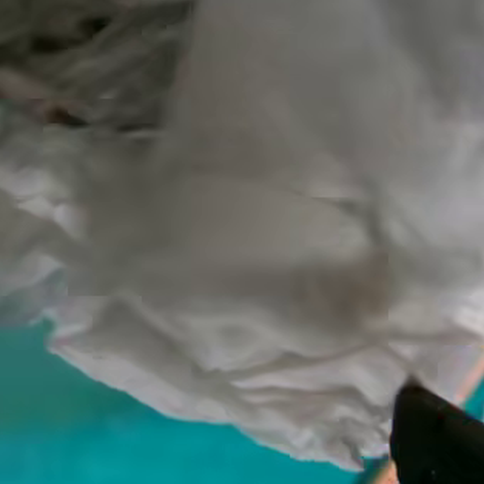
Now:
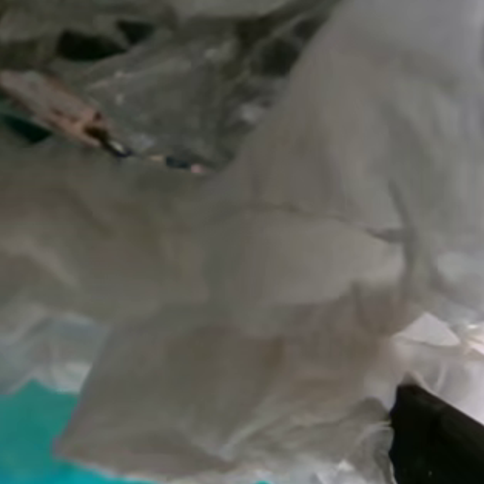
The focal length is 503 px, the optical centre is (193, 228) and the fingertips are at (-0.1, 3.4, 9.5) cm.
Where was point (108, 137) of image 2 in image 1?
[72, 116]
